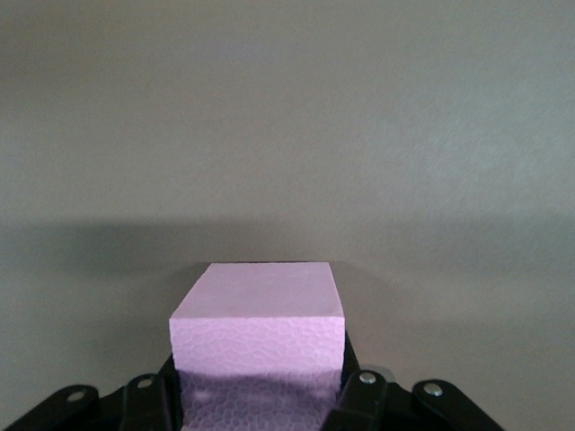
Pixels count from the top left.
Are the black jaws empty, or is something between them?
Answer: Something is between them
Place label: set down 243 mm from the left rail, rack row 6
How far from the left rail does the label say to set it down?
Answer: The label says to set it down 243 mm from the left rail.
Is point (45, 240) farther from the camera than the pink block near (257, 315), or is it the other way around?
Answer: point (45, 240)
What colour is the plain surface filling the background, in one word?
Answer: Grey
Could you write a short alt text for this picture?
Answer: A pale pink block sits between two black gripper fingers against a plain grey background.
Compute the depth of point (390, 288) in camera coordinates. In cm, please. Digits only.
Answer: 19.0
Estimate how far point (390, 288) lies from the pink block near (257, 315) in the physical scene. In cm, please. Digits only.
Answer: 9.7
